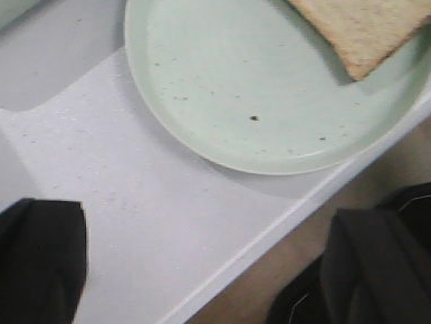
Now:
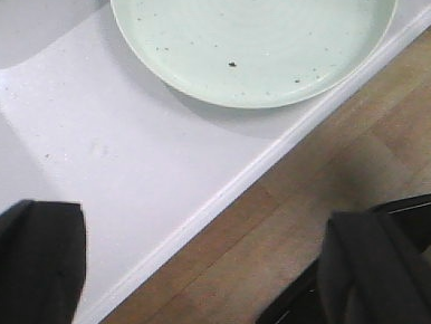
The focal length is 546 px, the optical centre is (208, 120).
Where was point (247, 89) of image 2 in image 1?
[271, 146]
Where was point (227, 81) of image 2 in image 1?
[247, 136]
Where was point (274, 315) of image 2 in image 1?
[293, 295]
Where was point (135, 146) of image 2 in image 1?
[154, 200]
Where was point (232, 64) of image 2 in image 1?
[254, 117]
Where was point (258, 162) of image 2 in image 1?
[280, 222]
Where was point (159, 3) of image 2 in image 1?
[180, 47]
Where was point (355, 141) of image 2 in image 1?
hidden
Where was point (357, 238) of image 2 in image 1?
on the gripper
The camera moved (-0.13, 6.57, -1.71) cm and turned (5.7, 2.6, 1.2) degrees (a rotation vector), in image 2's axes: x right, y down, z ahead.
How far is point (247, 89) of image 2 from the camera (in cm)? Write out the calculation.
Same point in image 1: (271, 146)
Lens distortion: small
With the camera's turn undone = (271, 146) rotated by (-5.7, -2.6, -1.2) degrees = (248, 200)
Disparity in y = 200 - 89 = 111 px
Pixels from centre = 200 - 120 = 80 px
Depth = (focal length * move down - pixels from centre * move ahead) / disparity = (546 * 6.57 - 80 * (-1.71)) / 111 = (3587.22 - (-136.8)) / 111 = 3724.02 / 111 = 33.5 cm
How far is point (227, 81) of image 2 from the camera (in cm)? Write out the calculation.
Same point in image 1: (247, 136)
Lens distortion: small
With the camera's turn undone = (247, 136) rotated by (-5.7, -2.6, -1.2) degrees = (223, 190)
Disparity in y = 190 - 81 = 109 px
Pixels from centre = 190 - 120 = 70 px
Depth = (focal length * move down - pixels from centre * move ahead) / disparity = (546 * 6.57 - 70 * (-1.71)) / 109 = (3587.22 - (-119.7)) / 109 = 3706.92 / 109 = 34.0 cm
